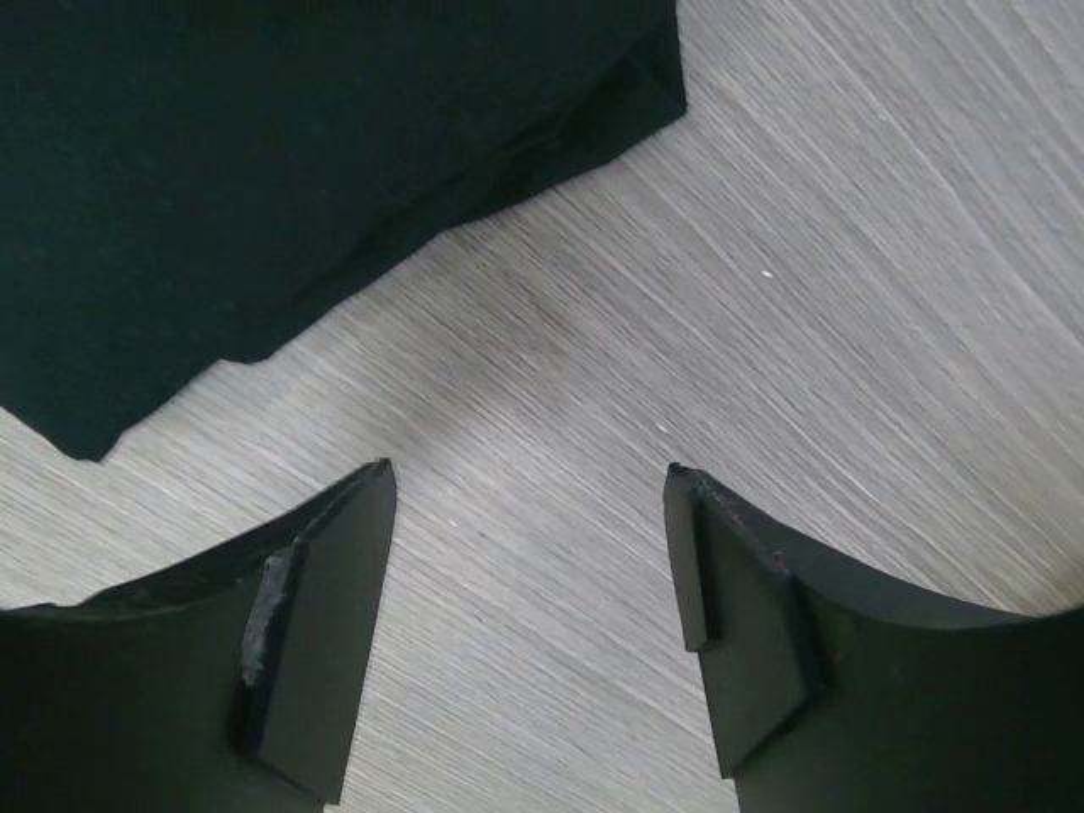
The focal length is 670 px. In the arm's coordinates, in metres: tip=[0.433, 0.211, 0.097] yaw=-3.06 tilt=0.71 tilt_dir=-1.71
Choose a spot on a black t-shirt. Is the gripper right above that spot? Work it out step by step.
Black t-shirt: pixel (221, 168)
Going straight down, the gripper lands at: (495, 419)
Gap right in the image ≈ -0.075 m
Gap up in the image ≈ 0.075 m
Image right, in the arm's axes = (cos(yaw), sin(yaw)) = (cos(-3.06), sin(-3.06)) = (-0.997, -0.082)
Image up, in the arm's axes = (-sin(yaw), cos(yaw)) = (0.082, -0.997)
Move = gap right * image right + gap up * image up = -0.075 * (-0.997, -0.082) + 0.075 * (0.082, -0.997) = (0.081, -0.069) m
New position = tip + move = (0.433, 0.211) + (0.081, -0.069) = (0.514, 0.142) m
Length of the move = sqrt(0.081^2 + (-0.069)^2) = 0.106 m
Lined up (within 0.02 m)? 0.106 >= 0.02, so no
